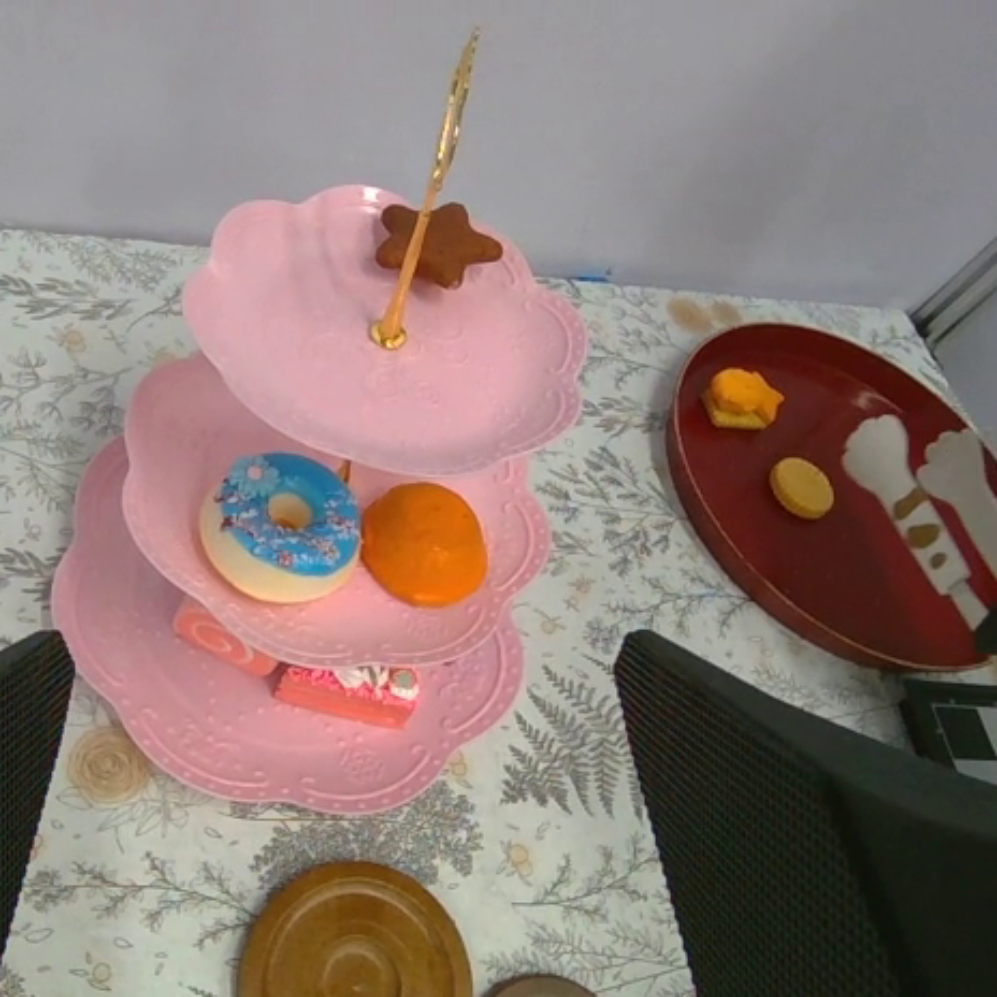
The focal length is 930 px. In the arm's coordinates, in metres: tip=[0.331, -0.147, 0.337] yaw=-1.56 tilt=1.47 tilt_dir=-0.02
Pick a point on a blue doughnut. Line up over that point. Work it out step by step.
Blue doughnut: at (314, 548)
Spot straight below the gripper: (156, 961)
Error right in the picture ~ 0.033 m
Error up in the picture ~ 0.135 m
Picture right, in the arm's axes = (cos(yaw), sin(yaw)) = (cos(-1.56), sin(-1.56)) = (0.011, -1.000)
Picture up, in the arm's axes = (-sin(yaw), cos(yaw)) = (1.000, 0.011)
Move = error right * picture right + error up * picture up = 0.033 * (0.011, -1.000) + 0.135 * (1.000, 0.011) = (0.135, -0.032) m
Target = tip + move = (0.331, -0.147) + (0.135, -0.032) = (0.466, -0.179) m
Length of the move = sqrt(0.135**2 + (-0.032)**2) = 0.139 m
Already lined up (within 0.02 m)? 0.139 >= 0.02, so no
